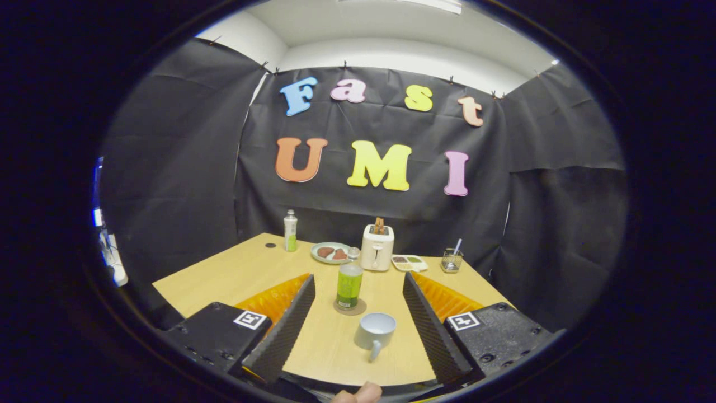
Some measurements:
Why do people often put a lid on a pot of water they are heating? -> A lid keeps the heat in, so the water boils sooner.
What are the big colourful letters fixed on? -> The black curtain
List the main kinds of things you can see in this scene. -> Table, bottles, mug, toaster, plate, tray, glass, letters, curtains, gripper
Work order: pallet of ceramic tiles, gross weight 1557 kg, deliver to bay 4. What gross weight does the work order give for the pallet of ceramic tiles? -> The work order gives a gross weight of 1557 kg.
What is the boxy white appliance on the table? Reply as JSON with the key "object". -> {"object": "toaster"}
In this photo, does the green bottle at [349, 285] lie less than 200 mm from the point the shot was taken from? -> No.
